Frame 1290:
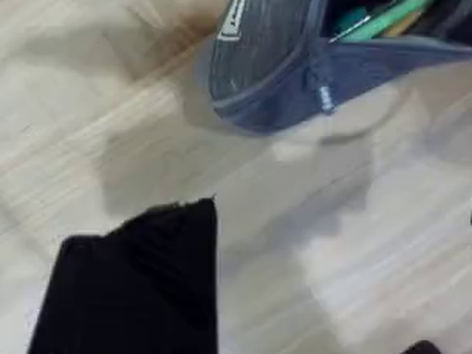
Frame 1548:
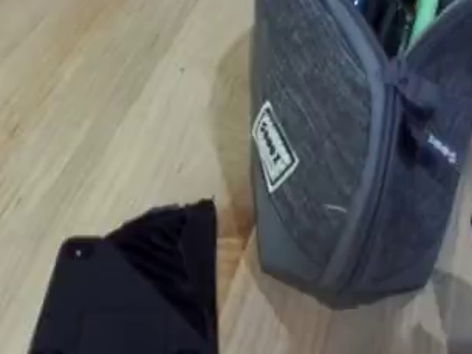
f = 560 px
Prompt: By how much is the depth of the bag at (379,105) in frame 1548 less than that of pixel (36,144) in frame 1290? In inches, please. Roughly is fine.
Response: 7 inches.

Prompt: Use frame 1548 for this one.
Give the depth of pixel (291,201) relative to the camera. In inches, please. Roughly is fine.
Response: 9 inches.

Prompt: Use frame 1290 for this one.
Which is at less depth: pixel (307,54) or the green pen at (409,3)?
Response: Pixel (307,54).

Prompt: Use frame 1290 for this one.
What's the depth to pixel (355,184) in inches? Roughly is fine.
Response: 17 inches.

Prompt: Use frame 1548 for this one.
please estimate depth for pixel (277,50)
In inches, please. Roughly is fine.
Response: 10 inches.

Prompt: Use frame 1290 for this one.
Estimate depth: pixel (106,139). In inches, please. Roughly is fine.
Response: 15 inches.

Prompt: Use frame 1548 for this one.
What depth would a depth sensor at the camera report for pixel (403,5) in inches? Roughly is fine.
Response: 13 inches.

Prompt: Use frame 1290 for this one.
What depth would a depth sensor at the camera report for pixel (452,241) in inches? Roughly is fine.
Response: 18 inches.

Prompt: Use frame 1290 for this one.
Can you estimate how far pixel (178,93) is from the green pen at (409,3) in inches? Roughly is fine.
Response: 7 inches.

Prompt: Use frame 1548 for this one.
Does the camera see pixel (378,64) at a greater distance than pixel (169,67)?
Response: No.

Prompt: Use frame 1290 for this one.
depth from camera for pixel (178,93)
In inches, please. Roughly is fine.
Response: 16 inches.

